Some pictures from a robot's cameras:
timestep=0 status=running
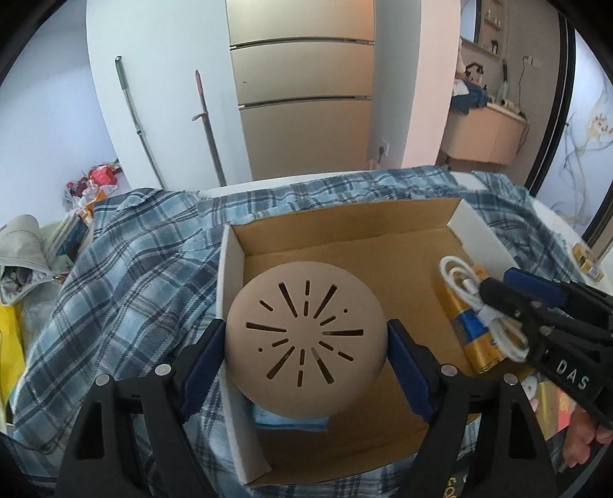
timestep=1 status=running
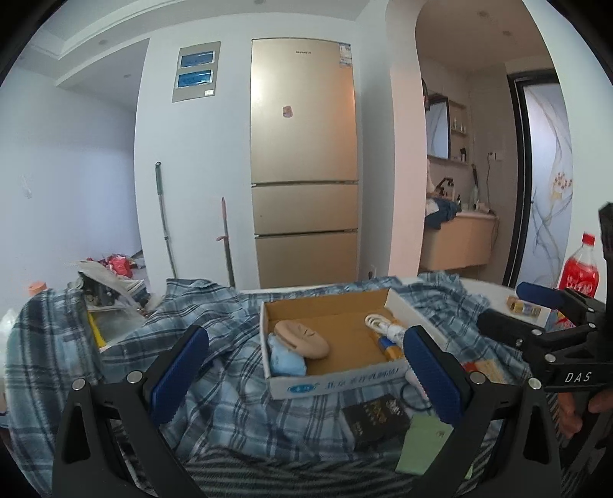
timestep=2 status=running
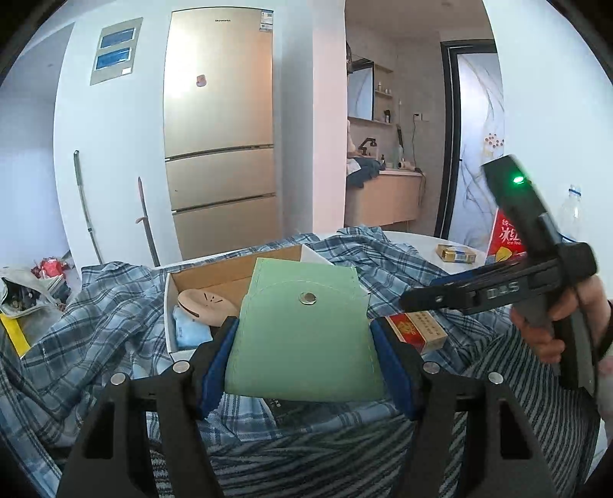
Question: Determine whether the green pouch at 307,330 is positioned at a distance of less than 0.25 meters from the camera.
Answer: yep

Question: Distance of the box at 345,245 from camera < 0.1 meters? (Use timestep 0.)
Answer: nope

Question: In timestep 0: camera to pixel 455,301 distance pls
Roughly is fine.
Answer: 0.16 meters

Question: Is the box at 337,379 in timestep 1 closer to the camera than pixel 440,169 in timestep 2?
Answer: yep

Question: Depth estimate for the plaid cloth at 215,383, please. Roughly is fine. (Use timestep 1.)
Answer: 0.25 meters

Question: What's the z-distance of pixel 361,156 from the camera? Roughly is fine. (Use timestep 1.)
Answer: 1.59 meters

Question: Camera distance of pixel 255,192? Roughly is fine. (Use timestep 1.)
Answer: 1.05 meters

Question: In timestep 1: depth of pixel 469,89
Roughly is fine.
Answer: 1.44 meters

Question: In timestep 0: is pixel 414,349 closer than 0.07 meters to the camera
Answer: nope

